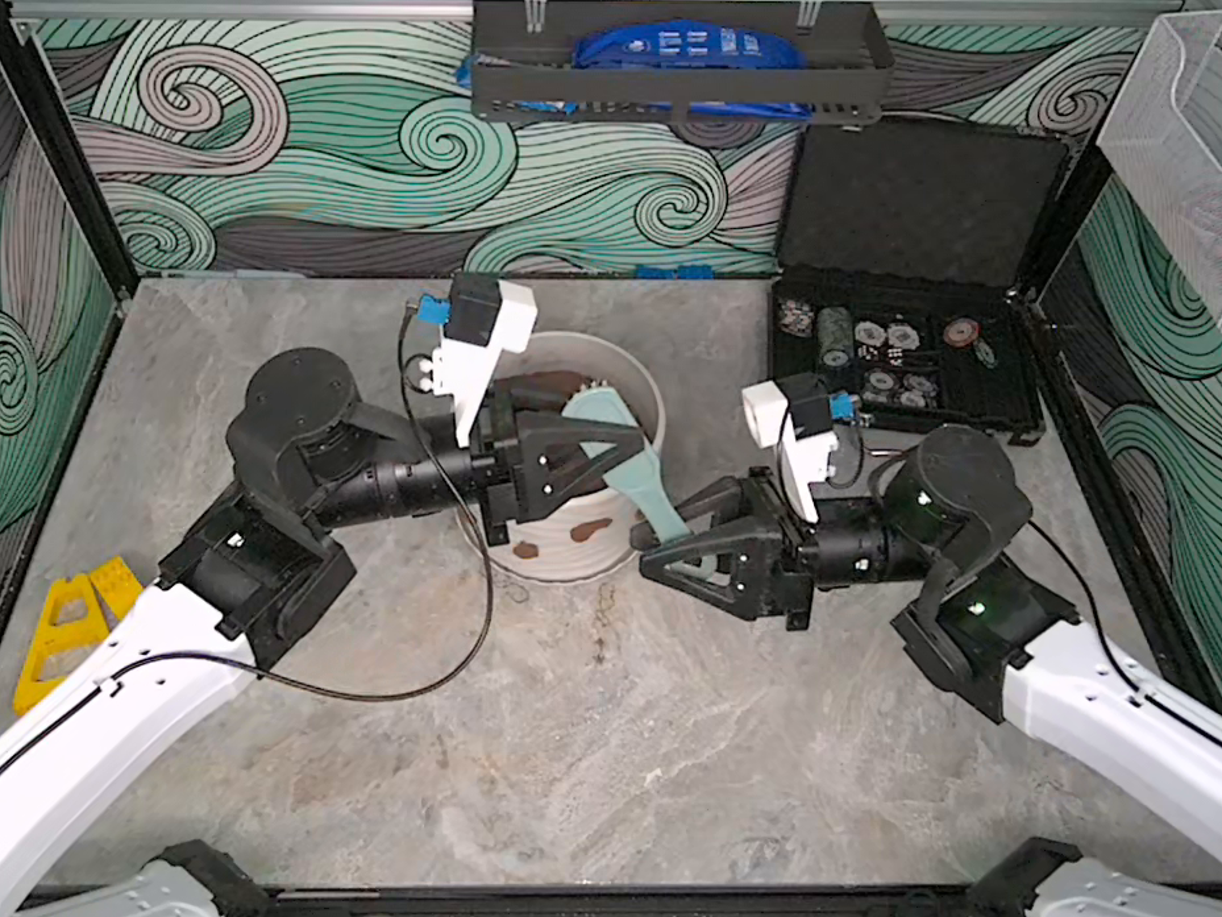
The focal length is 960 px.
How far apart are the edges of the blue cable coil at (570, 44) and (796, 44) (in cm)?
22.5
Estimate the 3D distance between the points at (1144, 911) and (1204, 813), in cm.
15.3
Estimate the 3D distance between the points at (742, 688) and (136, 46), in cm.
90.5
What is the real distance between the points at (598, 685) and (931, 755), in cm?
30.3
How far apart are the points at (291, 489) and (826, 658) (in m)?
0.617
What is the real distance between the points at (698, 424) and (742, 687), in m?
0.301
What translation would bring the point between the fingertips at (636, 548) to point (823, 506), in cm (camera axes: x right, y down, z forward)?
11.4, -3.1, -2.1
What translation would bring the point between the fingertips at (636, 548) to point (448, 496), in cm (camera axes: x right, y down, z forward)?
-11.5, -4.3, -6.4
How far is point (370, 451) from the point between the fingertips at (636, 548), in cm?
19.1
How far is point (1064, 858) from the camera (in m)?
0.661
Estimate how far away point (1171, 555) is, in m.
1.014
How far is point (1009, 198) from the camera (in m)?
1.103
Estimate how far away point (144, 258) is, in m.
1.246
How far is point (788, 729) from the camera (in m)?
0.869
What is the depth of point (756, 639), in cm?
92.7
